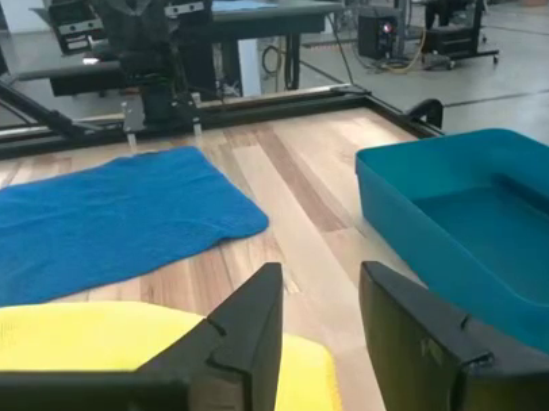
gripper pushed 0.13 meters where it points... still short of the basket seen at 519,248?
Yes
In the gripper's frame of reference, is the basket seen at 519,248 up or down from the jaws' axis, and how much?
Down by 12.7 centimeters
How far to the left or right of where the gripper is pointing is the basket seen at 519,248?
Right by 21.4 centimeters
